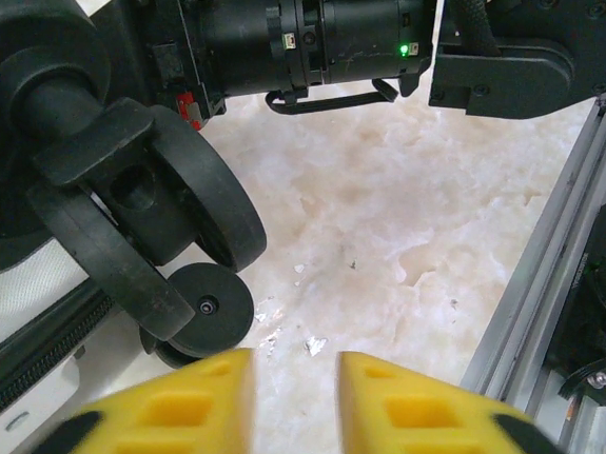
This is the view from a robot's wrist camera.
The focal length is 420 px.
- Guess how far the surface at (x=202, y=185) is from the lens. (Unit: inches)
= 4.4
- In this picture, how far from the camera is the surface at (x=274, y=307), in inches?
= 11.7
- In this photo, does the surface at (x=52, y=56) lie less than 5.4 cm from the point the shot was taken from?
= Nope
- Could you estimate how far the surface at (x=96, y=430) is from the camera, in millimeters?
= 59
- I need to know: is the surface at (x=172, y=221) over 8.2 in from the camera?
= Nope
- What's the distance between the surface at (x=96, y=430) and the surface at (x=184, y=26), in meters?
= 0.170
